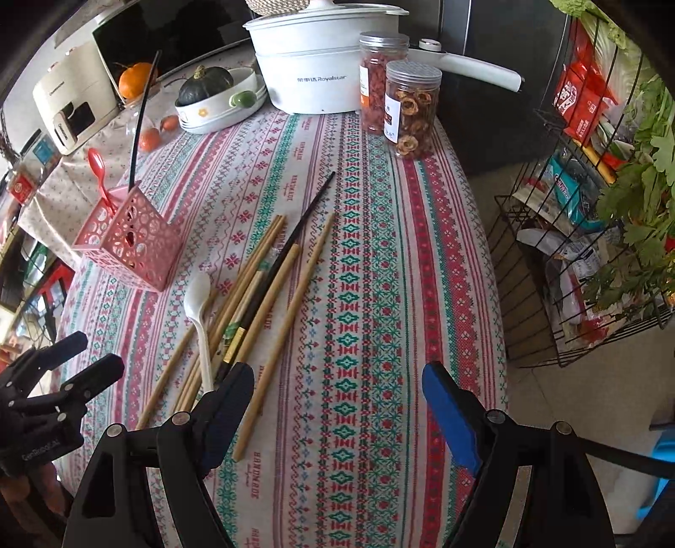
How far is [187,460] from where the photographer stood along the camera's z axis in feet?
0.168

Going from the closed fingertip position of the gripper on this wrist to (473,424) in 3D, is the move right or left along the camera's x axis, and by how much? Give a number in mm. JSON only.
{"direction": "right", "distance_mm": 42}

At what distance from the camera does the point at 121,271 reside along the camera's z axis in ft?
0.621

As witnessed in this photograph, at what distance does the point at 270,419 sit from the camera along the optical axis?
17.9 centimetres

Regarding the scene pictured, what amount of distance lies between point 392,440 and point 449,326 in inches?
3.88

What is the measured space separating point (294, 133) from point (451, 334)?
32.7cm

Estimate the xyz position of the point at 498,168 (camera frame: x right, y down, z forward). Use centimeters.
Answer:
(51.4, -41.4, 65.0)

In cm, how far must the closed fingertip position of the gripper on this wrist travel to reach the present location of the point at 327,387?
6.7

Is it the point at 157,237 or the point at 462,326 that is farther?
the point at 157,237

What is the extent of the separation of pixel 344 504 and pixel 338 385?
0.095 m

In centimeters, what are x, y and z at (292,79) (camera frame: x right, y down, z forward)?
(-6.4, -29.5, 25.6)

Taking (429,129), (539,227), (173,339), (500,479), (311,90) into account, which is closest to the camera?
(500,479)

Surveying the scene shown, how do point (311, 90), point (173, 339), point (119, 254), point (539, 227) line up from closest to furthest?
point (119, 254), point (173, 339), point (311, 90), point (539, 227)

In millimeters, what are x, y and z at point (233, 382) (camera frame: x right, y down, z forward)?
(-42, 34, 93)

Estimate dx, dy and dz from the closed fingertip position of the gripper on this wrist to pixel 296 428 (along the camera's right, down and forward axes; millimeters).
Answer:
(-33, 63, 46)

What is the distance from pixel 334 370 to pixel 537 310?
332 millimetres

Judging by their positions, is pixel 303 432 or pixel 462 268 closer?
pixel 303 432

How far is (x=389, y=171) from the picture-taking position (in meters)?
0.271

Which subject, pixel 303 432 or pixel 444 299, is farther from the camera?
pixel 444 299

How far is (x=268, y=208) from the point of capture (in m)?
0.264

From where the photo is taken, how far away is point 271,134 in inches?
12.56

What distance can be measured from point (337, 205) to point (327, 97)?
7.23 inches

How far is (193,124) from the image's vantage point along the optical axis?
12.13 inches

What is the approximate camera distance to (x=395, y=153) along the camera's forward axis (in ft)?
0.935

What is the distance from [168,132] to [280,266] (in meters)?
0.454

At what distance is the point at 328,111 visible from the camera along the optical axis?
306 mm

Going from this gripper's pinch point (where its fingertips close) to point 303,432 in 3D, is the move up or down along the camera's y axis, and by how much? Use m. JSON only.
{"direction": "down", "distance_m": 0.065}
